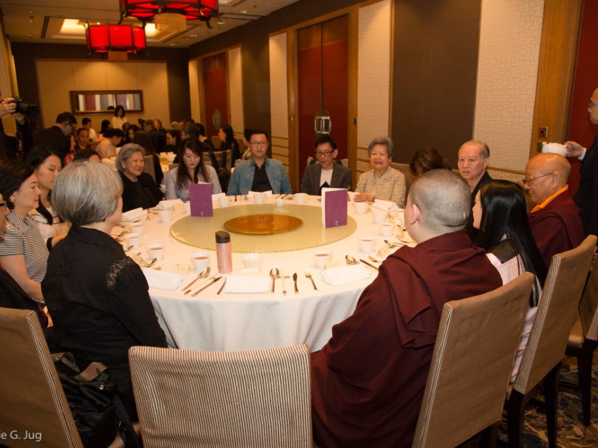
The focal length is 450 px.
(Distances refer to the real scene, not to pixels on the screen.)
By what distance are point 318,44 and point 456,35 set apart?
2.76 meters

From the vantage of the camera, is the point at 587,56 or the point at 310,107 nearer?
the point at 587,56

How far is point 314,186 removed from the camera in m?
4.29

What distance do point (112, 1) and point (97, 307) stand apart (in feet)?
23.6

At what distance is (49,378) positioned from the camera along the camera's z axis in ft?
4.42

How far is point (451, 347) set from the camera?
4.26ft

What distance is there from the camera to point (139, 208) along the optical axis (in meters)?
3.30

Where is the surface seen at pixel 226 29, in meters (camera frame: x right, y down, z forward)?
(-1.55, -4.17, 9.74)

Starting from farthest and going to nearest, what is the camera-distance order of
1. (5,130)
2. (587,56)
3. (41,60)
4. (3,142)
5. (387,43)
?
(41,60) → (5,130) → (387,43) → (3,142) → (587,56)

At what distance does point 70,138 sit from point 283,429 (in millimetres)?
5667

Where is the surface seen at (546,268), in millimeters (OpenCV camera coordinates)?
(1052, 192, 1938)

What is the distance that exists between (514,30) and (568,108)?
872 mm

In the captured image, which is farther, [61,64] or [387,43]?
[61,64]

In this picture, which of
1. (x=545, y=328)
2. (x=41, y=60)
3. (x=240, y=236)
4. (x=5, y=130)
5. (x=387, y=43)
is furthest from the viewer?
(x=41, y=60)

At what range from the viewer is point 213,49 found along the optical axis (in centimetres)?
1074

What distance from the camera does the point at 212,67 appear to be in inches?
436

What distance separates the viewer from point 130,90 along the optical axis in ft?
41.6

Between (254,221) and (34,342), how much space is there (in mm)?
1743

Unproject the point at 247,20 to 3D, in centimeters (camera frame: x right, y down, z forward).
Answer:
(-97, -387, 861)

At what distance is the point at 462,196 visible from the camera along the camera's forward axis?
1.56m

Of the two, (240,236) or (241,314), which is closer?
(241,314)

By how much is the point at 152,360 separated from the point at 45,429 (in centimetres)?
64

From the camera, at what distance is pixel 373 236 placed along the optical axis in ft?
8.77
